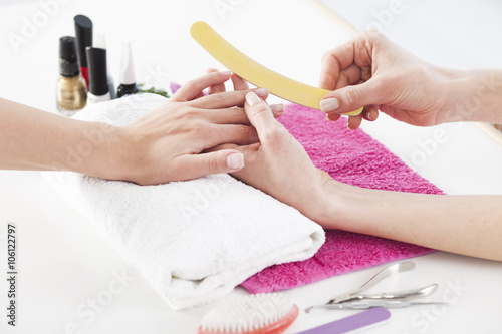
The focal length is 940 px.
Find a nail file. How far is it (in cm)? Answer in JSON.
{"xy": [258, 69], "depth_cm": 84.3}
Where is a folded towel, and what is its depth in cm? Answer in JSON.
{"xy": [188, 223], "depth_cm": 73.2}
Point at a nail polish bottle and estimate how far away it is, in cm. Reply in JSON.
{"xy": [69, 79], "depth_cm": 97.3}
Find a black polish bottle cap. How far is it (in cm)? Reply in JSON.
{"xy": [83, 37], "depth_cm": 98.7}
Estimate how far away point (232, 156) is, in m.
0.77
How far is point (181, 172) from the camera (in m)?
0.78
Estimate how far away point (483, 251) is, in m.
0.77
